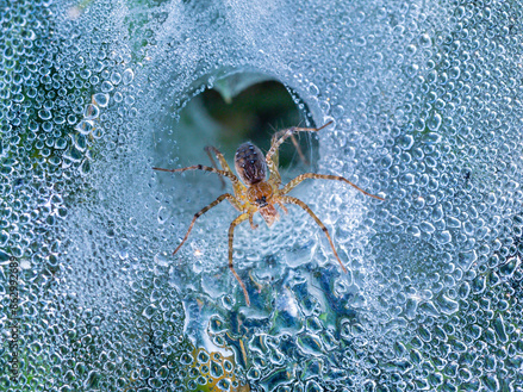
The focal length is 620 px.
### Where along the depth axis is the spider located at <260, 190>, counting from the camera in m? A rough figure will do. Tell me briefly.
I'd estimate 0.09 meters.

### Estimate the actual length of the spider located at <260, 190>. Give it in m. A rough figure will do. Tell me briefly.
It comes to about 0.04 meters.

